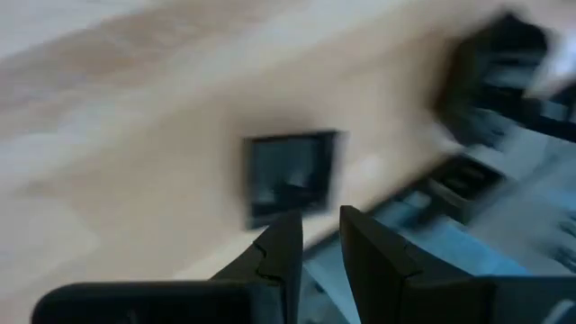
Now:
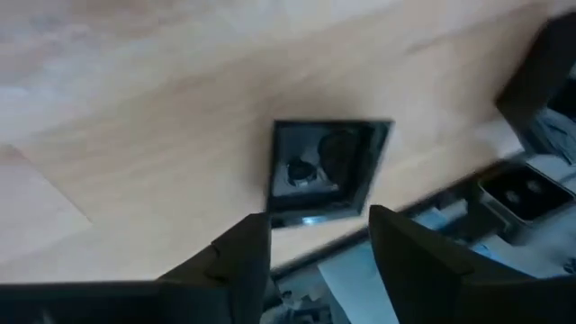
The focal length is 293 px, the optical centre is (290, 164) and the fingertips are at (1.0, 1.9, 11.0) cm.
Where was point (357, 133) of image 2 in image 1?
[318, 143]
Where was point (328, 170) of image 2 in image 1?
[297, 175]
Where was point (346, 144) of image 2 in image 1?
[310, 153]
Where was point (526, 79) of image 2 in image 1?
[446, 87]
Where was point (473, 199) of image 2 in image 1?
[426, 188]
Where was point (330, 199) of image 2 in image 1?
[306, 201]
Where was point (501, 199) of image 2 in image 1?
[449, 186]
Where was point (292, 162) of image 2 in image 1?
[266, 172]
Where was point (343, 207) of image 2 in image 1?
[317, 207]
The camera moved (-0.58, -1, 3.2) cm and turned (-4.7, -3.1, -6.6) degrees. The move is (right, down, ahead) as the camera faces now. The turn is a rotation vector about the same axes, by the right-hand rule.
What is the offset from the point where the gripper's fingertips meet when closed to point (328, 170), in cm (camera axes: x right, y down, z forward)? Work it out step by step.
In image 1: (297, 175)
Lens distortion: small
Corrected for the turn = (297, 175) rotated by (4.7, 3.1, 6.6) degrees = (313, 153)
Shift in y = 153 - 170 = -17 px
Pixels from centre = 153 - 164 = -11 px
Depth = (focal length * move down - pixels from centre * move ahead) / shift = (293 * (-1) - (-11) * 3.2) / (-17) = (-293 - (-35.2)) / (-17) = -257.8 / (-17) = 15.2 cm
Right of the camera = (x - centre x) * depth / focal length = (328 - 290) * 15.2 / 293 = 2.0 cm
Down from the camera = (y - centre y) * depth / focal length = (170 - 164) * 15.2 / 293 = 0.3 cm
From the fingertips = (right, down, depth) - fingertips = (2.0, 0.3, 15.2) - (1.0, 1.9, 11.0) = (1.0, -1.6, 4.2) cm
Is that point where the fingertips would close? no
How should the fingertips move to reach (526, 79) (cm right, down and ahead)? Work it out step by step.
In image 1: (446, 87)
Lens distortion: small
Corrected for the turn = (446, 87) rotated by (4.7, 3.1, 6.6) degrees = (481, 78)
Shift in x = 481 - 526 = -45 px
Pixels from centre = 481 - 290 = 191 px
Depth = (focal length * move right - pixels from centre * move ahead) / shift = (293 * (-0.58) - 191 * 3.2) / (-45) = (-169.94 - 611.2) / (-45) = -781.14 / (-45) = 17.4 cm
Right of the camera ~ 14.2 cm
Down from the camera ~ -5.2 cm
From the fingertips = (right, down, depth) - fingertips = (14.2, -5.2, 17.4) - (1.0, 1.9, 11.0) = (13.2, -7.1, 6.4) cm
Is that point where the fingertips would close? no
